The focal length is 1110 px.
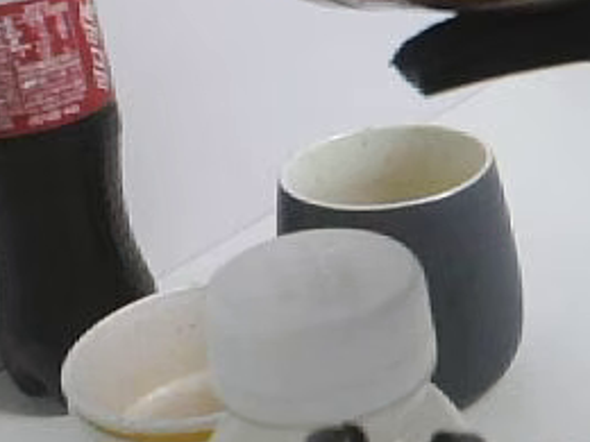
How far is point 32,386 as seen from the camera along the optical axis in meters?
0.424

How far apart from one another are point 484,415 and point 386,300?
0.700ft

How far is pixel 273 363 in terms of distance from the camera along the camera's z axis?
17.9 centimetres

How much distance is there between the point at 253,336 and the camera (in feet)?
0.588

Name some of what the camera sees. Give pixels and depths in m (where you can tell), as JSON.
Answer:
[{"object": "dark grey mug", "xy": [407, 241]}, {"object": "cola bottle", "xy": [19, 69], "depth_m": 0.377}]

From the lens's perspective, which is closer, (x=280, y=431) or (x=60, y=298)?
(x=280, y=431)

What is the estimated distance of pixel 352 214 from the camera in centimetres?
35.8

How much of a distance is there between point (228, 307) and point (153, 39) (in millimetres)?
324

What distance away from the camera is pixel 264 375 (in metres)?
0.180

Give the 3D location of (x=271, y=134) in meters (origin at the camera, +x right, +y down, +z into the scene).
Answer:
(-0.012, -0.043, 0.563)

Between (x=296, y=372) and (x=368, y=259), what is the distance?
27 mm

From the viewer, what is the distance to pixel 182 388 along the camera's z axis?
1.027 ft

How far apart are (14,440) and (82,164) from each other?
102 millimetres

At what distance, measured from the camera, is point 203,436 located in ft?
0.853

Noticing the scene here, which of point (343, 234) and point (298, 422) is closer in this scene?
point (298, 422)

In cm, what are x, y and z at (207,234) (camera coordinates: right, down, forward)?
(-4.2, 0.7, 53.9)

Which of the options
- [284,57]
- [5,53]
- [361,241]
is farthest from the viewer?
[284,57]

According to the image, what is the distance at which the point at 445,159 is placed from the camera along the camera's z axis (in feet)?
1.349
